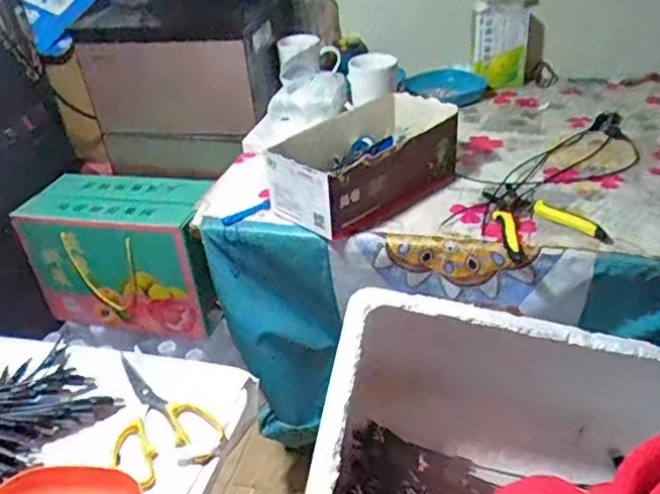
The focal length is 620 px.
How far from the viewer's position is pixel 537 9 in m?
0.954

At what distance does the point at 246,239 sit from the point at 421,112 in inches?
11.58

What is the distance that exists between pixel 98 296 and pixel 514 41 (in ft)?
2.775

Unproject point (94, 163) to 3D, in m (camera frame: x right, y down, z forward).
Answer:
(-0.450, -0.159, 1.187)

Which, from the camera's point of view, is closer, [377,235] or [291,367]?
[377,235]

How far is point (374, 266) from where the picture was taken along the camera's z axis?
2.621ft

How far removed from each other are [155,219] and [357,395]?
43.2cm

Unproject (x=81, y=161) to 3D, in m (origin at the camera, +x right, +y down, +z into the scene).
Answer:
(-0.480, -0.165, 1.200)

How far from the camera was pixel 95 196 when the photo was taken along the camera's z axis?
1077mm

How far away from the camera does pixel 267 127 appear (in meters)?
0.983

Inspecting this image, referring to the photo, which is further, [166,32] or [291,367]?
[166,32]

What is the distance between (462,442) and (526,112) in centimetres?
54.0

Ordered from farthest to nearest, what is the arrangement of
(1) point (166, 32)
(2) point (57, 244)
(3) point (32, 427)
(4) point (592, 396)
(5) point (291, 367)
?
(1) point (166, 32) > (2) point (57, 244) > (5) point (291, 367) > (4) point (592, 396) > (3) point (32, 427)

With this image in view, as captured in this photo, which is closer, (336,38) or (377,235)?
(377,235)

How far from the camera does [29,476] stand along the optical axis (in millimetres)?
503

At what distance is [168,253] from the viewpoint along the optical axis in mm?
1001

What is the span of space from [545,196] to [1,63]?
2.854 ft

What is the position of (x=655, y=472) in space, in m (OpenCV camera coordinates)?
(0.176, 0.122, 0.336)

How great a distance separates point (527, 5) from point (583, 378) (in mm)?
592

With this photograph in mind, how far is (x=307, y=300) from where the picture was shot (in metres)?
0.861

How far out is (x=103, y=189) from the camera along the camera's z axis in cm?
109.1

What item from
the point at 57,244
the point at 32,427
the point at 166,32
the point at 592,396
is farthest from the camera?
the point at 166,32

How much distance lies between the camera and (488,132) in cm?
96.9
